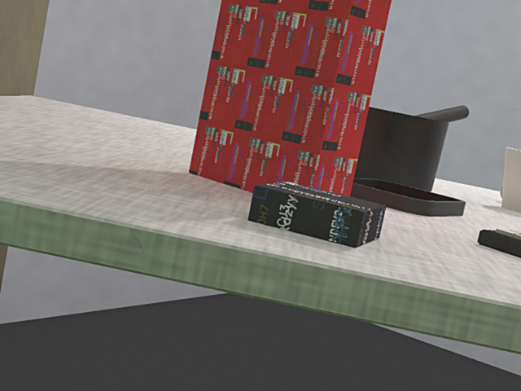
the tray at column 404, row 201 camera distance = 94.2 cm
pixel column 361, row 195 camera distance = 96.9 cm
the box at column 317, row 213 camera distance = 66.2 cm
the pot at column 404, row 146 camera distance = 119.5 cm
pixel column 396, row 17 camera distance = 444.1 cm
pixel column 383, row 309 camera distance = 56.9 cm
